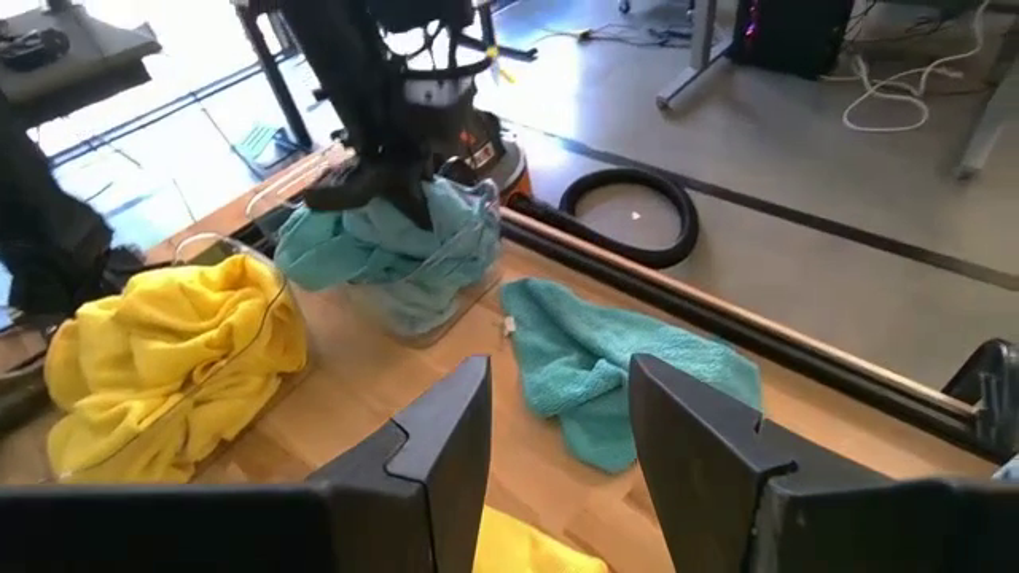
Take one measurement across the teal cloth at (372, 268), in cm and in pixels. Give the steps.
Physical size: about 20.3 cm
Edge pixels: (297, 284), (497, 242)
Apparent size = sqrt((497 - 297)^2 + (284 - 242)^2) = 204 px
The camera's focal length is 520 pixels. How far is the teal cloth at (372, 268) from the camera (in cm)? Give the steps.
Distance from the camera = focal length * physical size / apparent size = 520 * 20.3 / 204 = 51.7 cm
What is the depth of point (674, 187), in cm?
196.5
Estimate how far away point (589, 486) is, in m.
0.406
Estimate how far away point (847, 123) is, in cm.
221.1
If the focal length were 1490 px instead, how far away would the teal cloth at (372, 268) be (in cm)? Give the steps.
Distance from the camera = focal length * physical size / apparent size = 1490 * 20.3 / 204 = 148.3 cm
